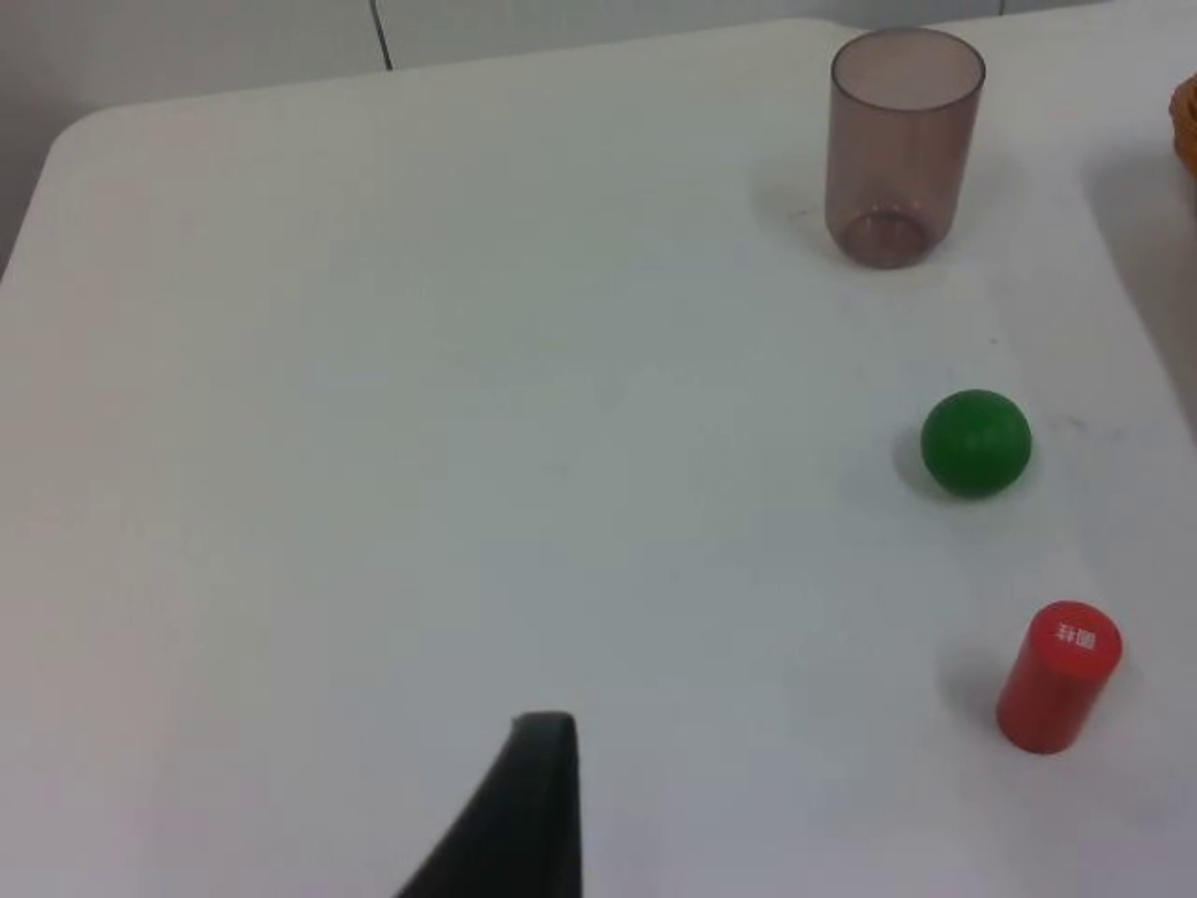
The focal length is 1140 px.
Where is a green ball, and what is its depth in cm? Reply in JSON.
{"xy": [975, 434], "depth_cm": 46.8}
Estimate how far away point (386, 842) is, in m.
0.41
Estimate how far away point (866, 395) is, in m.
0.53
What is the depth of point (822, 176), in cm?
64.2
